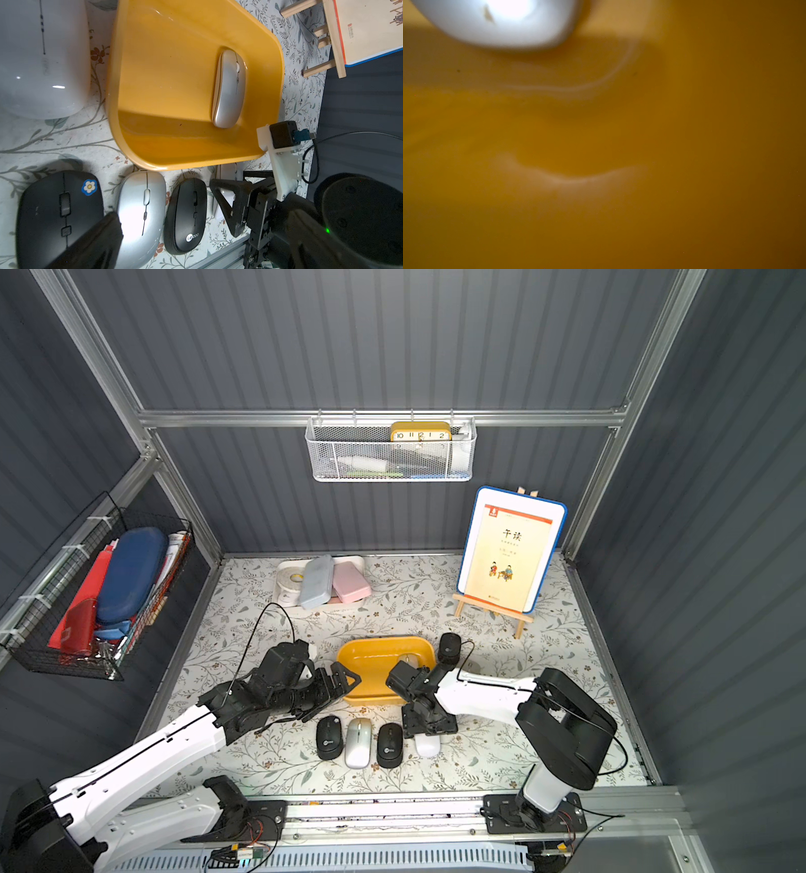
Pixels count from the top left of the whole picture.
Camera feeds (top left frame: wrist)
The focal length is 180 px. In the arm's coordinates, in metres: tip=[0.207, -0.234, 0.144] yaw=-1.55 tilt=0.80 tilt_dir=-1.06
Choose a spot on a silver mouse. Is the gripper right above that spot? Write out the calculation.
Silver mouse: at (229, 88)
Spot straight below the gripper: (122, 158)
Gap right in the picture ≈ 0.140 m
Gap up in the picture ≈ 0.073 m
Picture right, in the arm's axes = (cos(yaw), sin(yaw)) = (cos(-1.55), sin(-1.55)) = (0.021, -1.000)
Picture up, in the arm's axes = (-sin(yaw), cos(yaw)) = (1.000, 0.021)
Move = gap right × picture right + gap up × picture up = 0.140 × (0.021, -1.000) + 0.073 × (1.000, 0.021) = (0.076, -0.138) m
Target = tip + move = (0.207, -0.234) + (0.076, -0.138) = (0.283, -0.372) m
Length of the move = √(0.076² + (-0.138)²) = 0.158 m
Lined up (within 0.02 m)? 0.158 ≥ 0.02, so no
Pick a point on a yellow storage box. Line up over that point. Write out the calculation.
Yellow storage box: at (170, 53)
Spot straight below the gripper: (122, 158)
Gap right in the picture ≈ 0.056 m
Gap up in the picture ≈ 0.110 m
Picture right, in the arm's axes = (cos(yaw), sin(yaw)) = (cos(-1.55), sin(-1.55)) = (0.021, -1.000)
Picture up, in the arm's axes = (-sin(yaw), cos(yaw)) = (1.000, 0.021)
Move = gap right × picture right + gap up × picture up = 0.056 × (0.021, -1.000) + 0.110 × (1.000, 0.021) = (0.111, -0.054) m
Target = tip + move = (0.207, -0.234) + (0.111, -0.054) = (0.318, -0.288) m
Length of the move = √(0.111² + (-0.054)²) = 0.123 m
Already lined up (within 0.02 m)? 0.123 ≥ 0.02, so no
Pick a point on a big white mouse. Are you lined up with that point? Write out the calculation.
Big white mouse: at (31, 40)
Spot straight below the gripper: (122, 158)
Gap right in the picture ≈ -0.061 m
Gap up in the picture ≈ 0.096 m
Picture right, in the arm's axes = (cos(yaw), sin(yaw)) = (cos(-1.55), sin(-1.55)) = (0.021, -1.000)
Picture up, in the arm's axes = (-sin(yaw), cos(yaw)) = (1.000, 0.021)
Move = gap right × picture right + gap up × picture up = -0.061 × (0.021, -1.000) + 0.096 × (1.000, 0.021) = (0.095, 0.063) m
Target = tip + move = (0.207, -0.234) + (0.095, 0.063) = (0.302, -0.171) m
Length of the move = √(0.095² + 0.063²) = 0.114 m
Lined up (within 0.02 m)? 0.114 ≥ 0.02, so no
